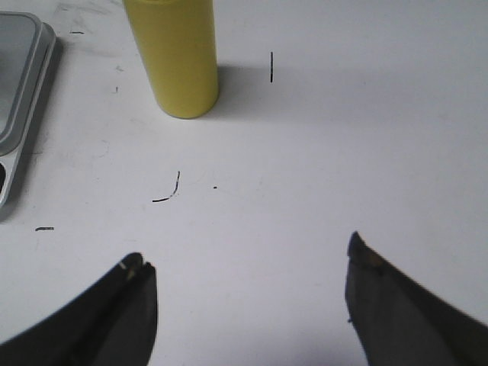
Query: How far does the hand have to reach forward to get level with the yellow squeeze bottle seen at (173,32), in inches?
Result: ~7.2 in.
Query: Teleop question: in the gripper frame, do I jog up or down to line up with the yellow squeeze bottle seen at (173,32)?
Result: Up.
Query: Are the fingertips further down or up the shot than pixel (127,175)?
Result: Down.
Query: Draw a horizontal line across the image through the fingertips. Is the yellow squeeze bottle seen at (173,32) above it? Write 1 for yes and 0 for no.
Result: 1.
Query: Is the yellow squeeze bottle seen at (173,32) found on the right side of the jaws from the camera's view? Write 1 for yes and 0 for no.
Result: 0
